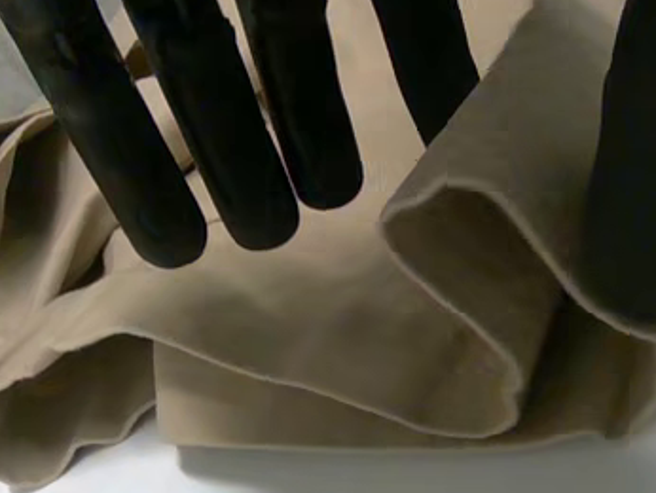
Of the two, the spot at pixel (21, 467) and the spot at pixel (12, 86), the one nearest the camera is the spot at pixel (21, 467).
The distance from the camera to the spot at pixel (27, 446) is 8.3 in.
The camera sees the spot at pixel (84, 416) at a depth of 8.3 in.
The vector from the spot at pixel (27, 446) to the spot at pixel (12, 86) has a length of 23.2 in.
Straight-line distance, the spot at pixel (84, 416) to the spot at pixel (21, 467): 0.8 in.
